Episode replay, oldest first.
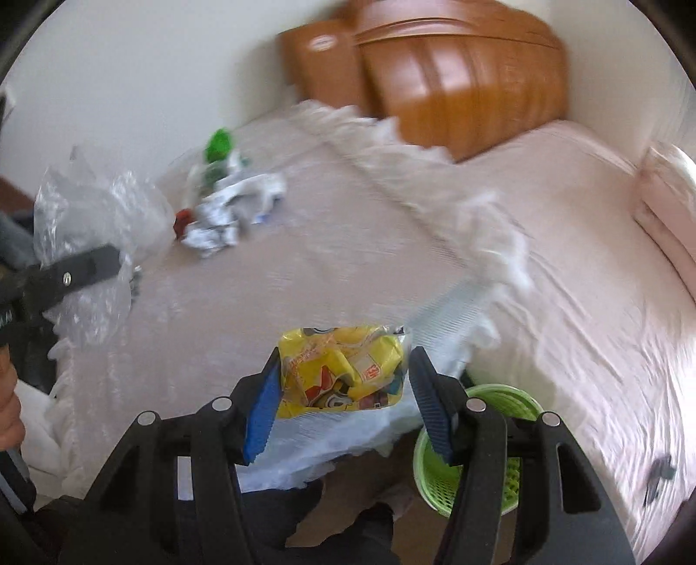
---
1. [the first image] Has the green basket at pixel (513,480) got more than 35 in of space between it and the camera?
no
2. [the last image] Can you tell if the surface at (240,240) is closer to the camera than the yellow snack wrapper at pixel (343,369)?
no
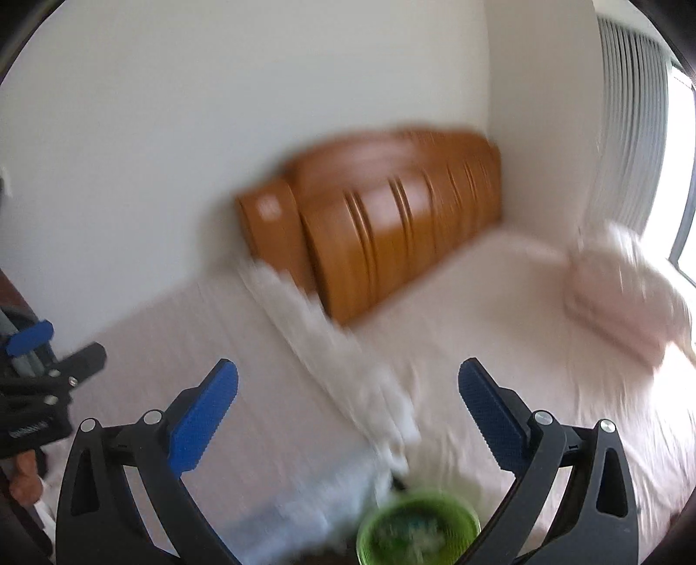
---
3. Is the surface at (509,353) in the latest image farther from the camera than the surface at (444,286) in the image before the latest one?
yes
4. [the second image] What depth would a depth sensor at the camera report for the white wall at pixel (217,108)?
about 19.1 in
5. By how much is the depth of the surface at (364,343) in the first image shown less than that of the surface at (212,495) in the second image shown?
5.7 in
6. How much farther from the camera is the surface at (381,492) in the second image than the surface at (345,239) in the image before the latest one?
6.8 in
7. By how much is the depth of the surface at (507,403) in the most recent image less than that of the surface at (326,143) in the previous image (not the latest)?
11.6 in
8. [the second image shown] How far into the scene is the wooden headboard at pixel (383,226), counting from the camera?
about 32.3 in
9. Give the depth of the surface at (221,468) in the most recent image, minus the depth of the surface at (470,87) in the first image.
-10.8 in
